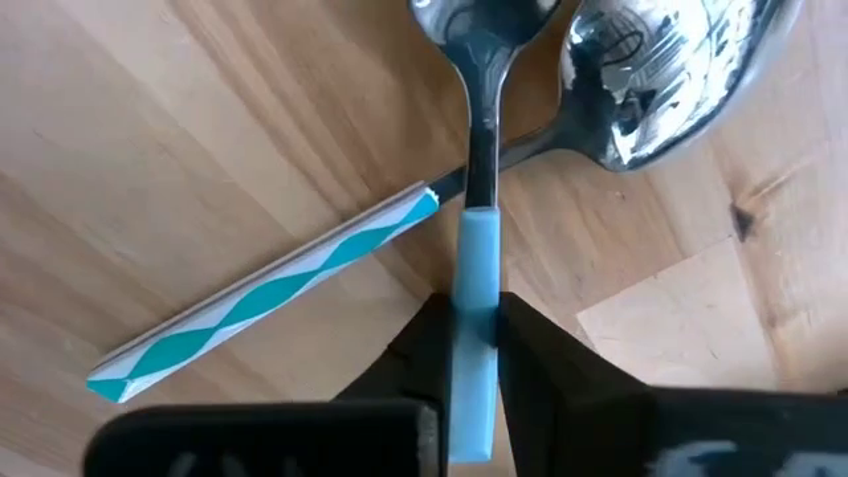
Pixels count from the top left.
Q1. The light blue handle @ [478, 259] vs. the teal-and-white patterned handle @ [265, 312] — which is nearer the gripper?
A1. light blue handle

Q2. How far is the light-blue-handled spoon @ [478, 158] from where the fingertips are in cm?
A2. 4.2

